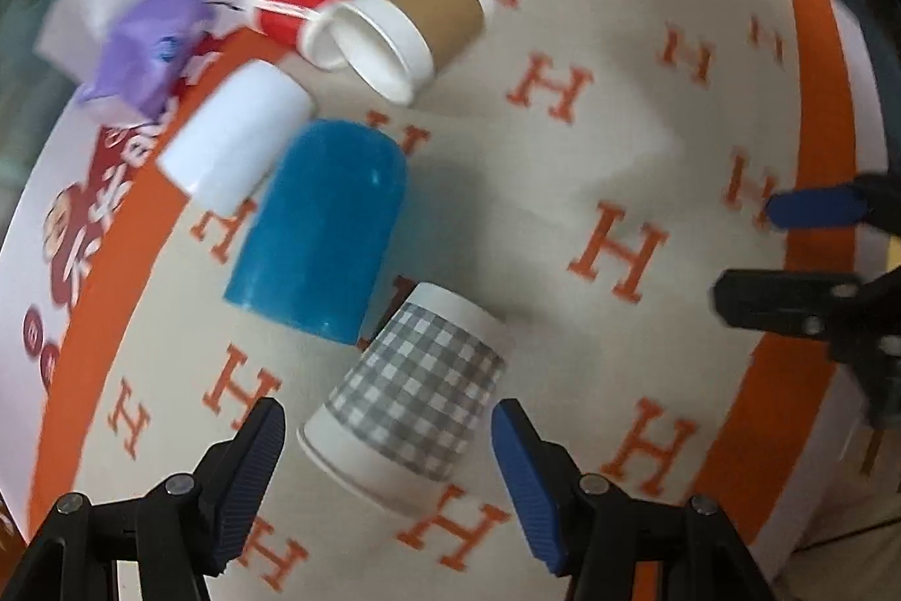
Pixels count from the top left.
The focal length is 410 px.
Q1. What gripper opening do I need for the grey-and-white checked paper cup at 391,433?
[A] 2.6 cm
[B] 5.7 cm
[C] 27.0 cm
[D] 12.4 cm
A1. B

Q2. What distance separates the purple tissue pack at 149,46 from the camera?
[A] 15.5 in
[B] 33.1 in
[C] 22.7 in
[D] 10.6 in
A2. D

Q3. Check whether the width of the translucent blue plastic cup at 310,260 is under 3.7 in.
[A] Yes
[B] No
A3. A

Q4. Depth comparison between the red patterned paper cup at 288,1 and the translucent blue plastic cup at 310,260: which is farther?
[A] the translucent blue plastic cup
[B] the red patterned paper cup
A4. B

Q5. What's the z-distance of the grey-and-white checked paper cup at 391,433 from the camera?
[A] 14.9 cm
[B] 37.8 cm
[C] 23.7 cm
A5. A

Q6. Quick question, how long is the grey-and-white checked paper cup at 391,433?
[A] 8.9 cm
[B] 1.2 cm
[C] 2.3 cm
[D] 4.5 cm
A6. A

